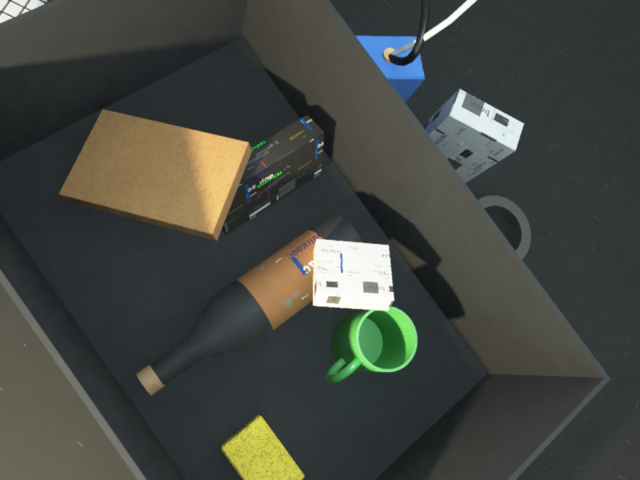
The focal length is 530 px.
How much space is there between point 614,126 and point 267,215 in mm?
619

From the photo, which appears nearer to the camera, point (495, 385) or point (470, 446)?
point (470, 446)

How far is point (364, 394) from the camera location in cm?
68.7

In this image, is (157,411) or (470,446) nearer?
(470,446)

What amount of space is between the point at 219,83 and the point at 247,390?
414 mm

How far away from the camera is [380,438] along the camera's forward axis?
2.228ft

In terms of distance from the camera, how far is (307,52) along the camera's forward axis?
2.078ft

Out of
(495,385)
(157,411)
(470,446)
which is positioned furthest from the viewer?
(495,385)

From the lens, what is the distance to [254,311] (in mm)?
601

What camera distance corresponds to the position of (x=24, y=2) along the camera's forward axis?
67.9cm

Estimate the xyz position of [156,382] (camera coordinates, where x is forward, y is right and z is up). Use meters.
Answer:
(0.582, -0.180, -0.156)

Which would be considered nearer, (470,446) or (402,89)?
(470,446)

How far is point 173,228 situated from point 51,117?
0.693ft

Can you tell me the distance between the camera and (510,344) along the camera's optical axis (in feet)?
2.10

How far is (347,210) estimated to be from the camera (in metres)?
0.74

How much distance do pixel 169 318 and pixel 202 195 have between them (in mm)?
171

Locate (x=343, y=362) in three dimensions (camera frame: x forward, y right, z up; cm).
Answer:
(65.8, 2.9, -15.2)

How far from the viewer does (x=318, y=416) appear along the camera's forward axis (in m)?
0.67

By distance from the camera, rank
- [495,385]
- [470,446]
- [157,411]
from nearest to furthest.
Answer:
1. [470,446]
2. [157,411]
3. [495,385]

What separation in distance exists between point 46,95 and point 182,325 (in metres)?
0.30

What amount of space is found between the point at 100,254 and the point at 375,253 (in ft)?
1.10

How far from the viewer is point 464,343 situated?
736 millimetres

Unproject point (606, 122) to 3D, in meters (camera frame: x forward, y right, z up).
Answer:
(0.891, 0.483, 0.199)
